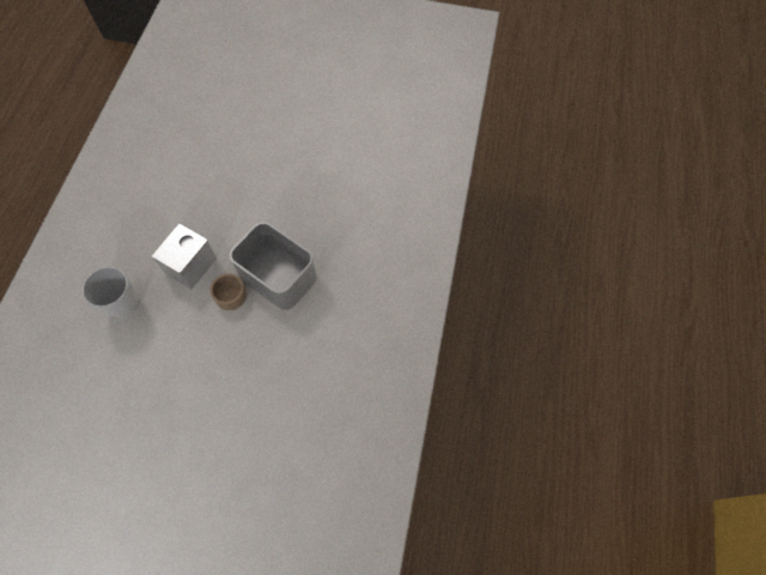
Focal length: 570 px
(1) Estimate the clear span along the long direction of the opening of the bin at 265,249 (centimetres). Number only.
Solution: 12
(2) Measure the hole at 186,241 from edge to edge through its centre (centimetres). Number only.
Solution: 3
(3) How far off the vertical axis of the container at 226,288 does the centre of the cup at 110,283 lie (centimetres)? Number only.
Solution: 19
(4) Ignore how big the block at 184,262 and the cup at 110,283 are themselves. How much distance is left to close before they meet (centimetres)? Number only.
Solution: 5
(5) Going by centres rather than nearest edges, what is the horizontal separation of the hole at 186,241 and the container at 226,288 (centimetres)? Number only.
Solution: 10
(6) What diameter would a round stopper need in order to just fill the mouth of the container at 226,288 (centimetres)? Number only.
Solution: 5
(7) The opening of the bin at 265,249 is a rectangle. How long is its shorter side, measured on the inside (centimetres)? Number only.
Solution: 9
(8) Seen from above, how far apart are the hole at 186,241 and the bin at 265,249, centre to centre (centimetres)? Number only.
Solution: 15
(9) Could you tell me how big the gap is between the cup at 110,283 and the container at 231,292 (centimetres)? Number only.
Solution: 13
